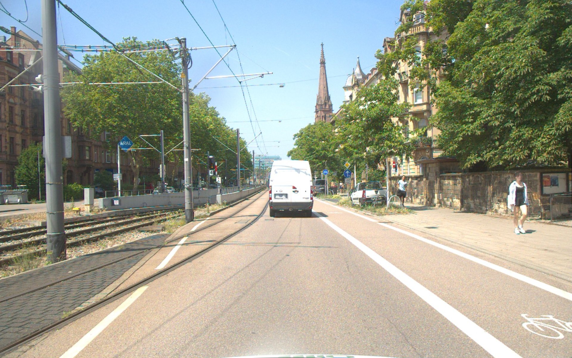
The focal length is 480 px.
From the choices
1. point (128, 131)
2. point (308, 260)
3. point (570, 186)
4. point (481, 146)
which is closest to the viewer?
point (308, 260)

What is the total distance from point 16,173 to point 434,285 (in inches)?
2223

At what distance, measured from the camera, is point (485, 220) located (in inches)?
711

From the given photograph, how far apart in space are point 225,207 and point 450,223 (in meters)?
17.1

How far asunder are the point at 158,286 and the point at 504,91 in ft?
48.5

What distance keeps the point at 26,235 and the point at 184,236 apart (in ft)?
29.0

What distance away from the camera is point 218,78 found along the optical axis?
67.9 feet

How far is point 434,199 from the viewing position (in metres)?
27.6

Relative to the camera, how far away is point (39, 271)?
28.4 feet

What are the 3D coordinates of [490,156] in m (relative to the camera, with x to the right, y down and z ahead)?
(7.98, -0.74, 19.22)

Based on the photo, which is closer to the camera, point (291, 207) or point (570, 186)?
point (570, 186)

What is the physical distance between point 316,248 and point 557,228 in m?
7.84

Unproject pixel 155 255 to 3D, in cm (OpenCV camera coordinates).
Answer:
(-291, 163, 1032)

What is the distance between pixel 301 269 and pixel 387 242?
180 inches

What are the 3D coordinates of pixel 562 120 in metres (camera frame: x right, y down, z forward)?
(8.63, -1.68, 15.30)

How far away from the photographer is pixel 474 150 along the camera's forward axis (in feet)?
66.9

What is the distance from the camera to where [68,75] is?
197 feet

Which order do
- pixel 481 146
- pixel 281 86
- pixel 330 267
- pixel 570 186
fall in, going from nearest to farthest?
pixel 330 267 < pixel 570 186 < pixel 481 146 < pixel 281 86

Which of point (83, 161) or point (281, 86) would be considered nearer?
point (281, 86)

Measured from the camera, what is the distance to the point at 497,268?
8.76m

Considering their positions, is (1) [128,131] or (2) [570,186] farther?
(1) [128,131]

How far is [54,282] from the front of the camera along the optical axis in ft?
25.2

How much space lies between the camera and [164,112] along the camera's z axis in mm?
63340
